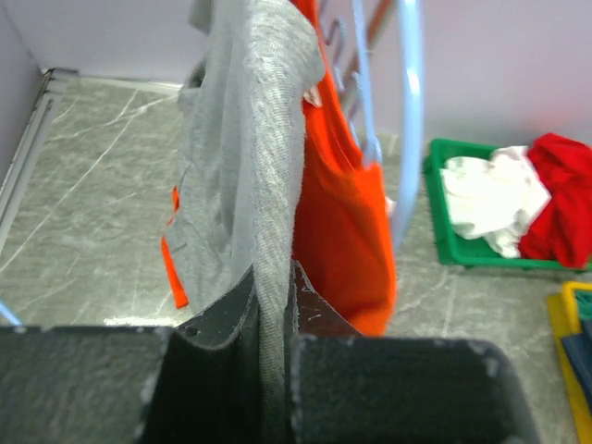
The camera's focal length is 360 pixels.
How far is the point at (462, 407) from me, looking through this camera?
3.0 centimeters.
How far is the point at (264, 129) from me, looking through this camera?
9.9 centimeters.
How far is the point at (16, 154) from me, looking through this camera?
58.2 centimeters.
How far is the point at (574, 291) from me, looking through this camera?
62.4 centimeters.
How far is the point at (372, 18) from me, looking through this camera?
41.9 centimeters.
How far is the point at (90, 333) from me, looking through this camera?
3.4 centimeters.
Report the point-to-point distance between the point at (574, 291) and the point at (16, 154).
97.1 centimeters.
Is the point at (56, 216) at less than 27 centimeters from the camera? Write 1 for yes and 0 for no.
0
